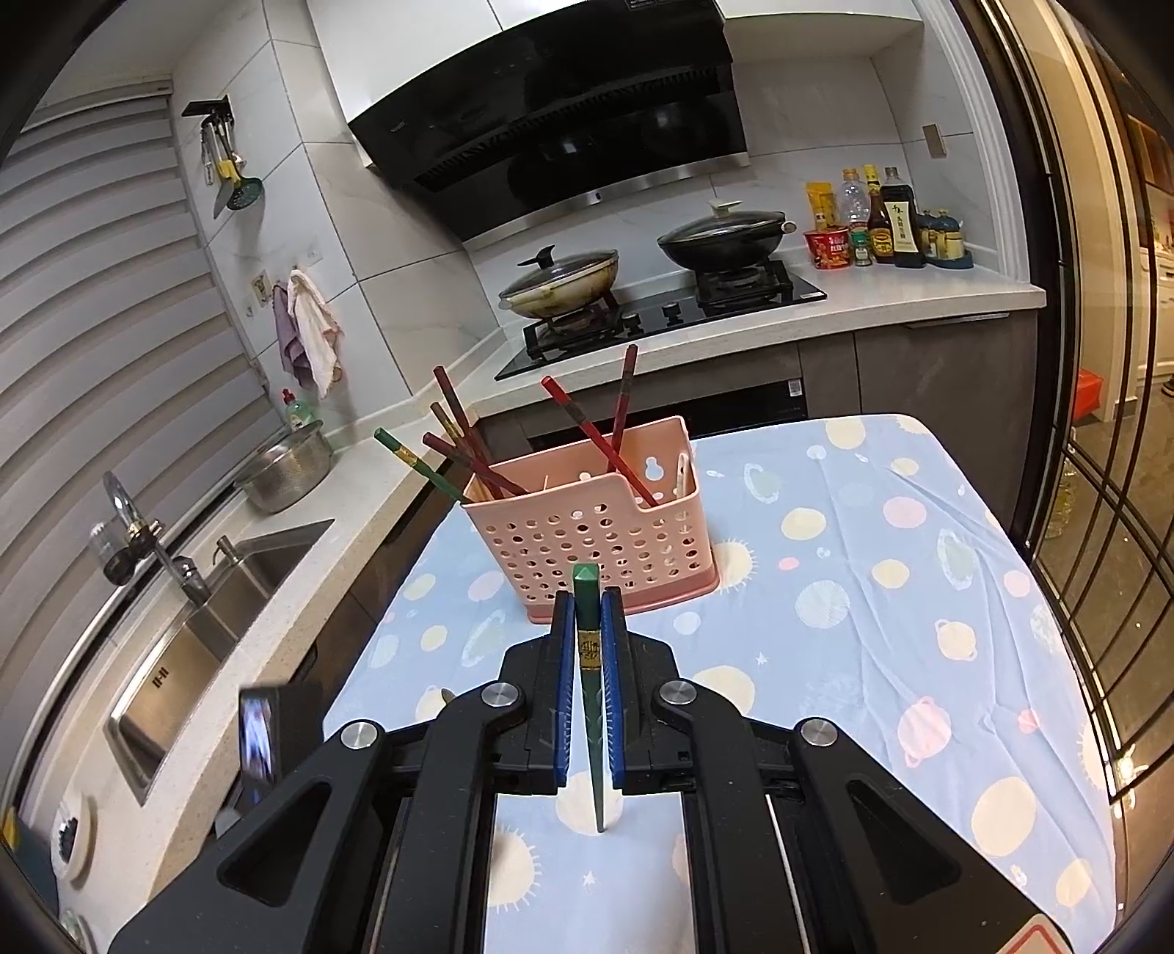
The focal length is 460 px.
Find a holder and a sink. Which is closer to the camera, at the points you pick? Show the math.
Holder: pixel (594, 529), depth ≈ 35.1 cm
Sink: pixel (213, 610), depth ≈ 67.0 cm
Compare the depths: 35.1 < 67.0
Closer: holder
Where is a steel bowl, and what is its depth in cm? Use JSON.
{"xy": [286, 470], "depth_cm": 83.5}
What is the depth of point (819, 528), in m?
0.397
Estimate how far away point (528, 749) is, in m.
0.068
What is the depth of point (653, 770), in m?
0.063
